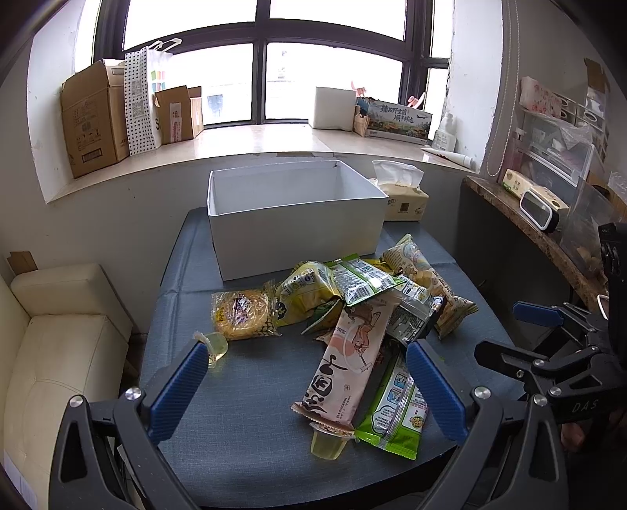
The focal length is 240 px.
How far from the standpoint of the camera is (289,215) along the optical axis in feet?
1.104

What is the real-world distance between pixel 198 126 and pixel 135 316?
31.29 inches

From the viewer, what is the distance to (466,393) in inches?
2.59

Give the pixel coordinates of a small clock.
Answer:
[539,209]

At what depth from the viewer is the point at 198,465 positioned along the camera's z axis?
172mm

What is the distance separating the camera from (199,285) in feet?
1.196

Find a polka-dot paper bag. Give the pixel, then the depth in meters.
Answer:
(137,102), 0.488 meters

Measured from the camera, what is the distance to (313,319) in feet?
1.012

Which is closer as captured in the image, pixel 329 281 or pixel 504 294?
pixel 329 281

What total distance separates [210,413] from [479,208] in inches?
40.35

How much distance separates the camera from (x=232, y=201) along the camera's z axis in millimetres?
496

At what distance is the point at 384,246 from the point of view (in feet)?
1.560

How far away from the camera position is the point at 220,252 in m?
0.339

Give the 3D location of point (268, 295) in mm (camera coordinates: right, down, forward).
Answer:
(-55, 31, 318)

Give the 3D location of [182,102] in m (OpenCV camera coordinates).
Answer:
(-0.437, -0.580, 0.589)

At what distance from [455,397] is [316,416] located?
188 mm

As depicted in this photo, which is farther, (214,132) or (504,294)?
(504,294)

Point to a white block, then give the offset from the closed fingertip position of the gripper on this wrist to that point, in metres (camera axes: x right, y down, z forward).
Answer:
(333, 107), offset (0.093, -0.664, 0.635)

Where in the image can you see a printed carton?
(399, 119)

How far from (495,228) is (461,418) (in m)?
1.139

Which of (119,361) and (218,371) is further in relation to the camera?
(119,361)
